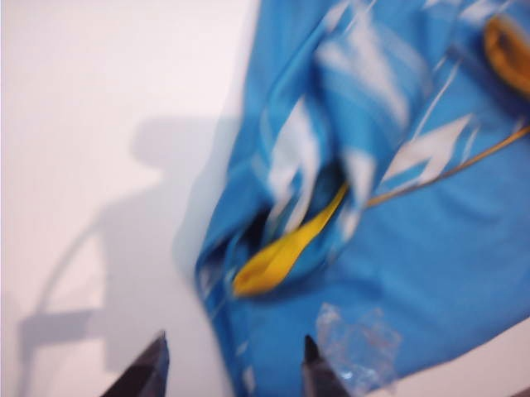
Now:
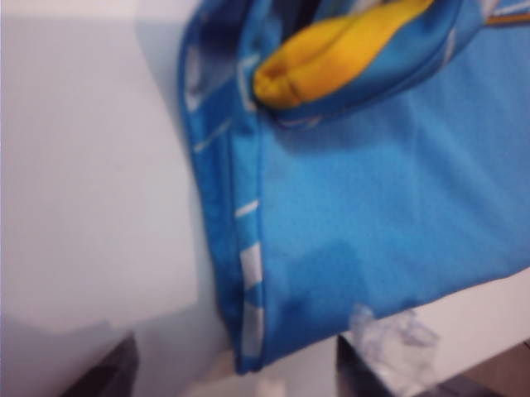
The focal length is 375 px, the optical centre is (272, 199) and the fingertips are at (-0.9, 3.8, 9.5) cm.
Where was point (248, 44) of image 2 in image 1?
[228, 264]
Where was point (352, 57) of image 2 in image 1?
[279, 268]
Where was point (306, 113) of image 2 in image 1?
[265, 292]
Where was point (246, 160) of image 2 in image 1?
[236, 322]
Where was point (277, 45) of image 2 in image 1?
[244, 262]
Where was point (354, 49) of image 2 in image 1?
[280, 264]
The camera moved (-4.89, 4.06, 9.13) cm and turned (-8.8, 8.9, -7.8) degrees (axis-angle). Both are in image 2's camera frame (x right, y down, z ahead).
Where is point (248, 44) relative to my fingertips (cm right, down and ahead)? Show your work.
Same point in image 1: (228, 264)
Lens distortion: small
Corrected for the turn = (228, 264) rotated by (8.8, -8.9, 7.8) degrees = (164, 196)
Parallax in y = 196 - 44 = 152 px
Pixels from centre = 196 - 199 = -3 px
Depth = (focal length · move down - pixels from centre · move ahead) / parallax = (375 · 4.06 - (-3) · 9.13) / 152 = (1522.5 - (-27.39)) / 152 = 1549.89 / 152 = 10.2 cm
Right of the camera = (x - centre x) · depth / focal length = (248 - 272) · 10.2 / 375 = -0.7 cm
Down from the camera = (y - centre y) · depth / focal length = (44 - 199) · 10.2 / 375 = -4.2 cm
From the fingertips = (right, down, depth) - fingertips = (-0.7, -4.2, 10.2) - (-0.9, 3.8, 9.5) = (0.2, -8.0, 0.7) cm
Between the fingers? no
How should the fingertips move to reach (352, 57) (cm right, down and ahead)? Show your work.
Same point in image 1: (279, 268)
Lens distortion: small
Corrected for the turn = (279, 268) rotated by (8.8, -8.9, 7.8) degrees = (215, 206)
Parallax in y = 206 - 57 = 149 px
Pixels from centre = 206 - 199 = 7 px
Depth = (focal length · move down - pixels from centre · move ahead) / parallax = (375 · 4.06 - 7 · 9.13) / 149 = (1522.5 - 63.91) / 149 = 1458.59 / 149 = 9.8 cm
Right of the camera = (x - centre x) · depth / focal length = (352 - 272) · 9.8 / 375 = 2.1 cm
Down from the camera = (y - centre y) · depth / focal length = (57 - 199) · 9.8 / 375 = -3.7 cm
From the fingertips = (right, down, depth) - fingertips = (2.1, -3.7, 9.8) - (-0.9, 3.8, 9.5) = (3.0, -7.5, 0.3) cm
Between the fingers? no
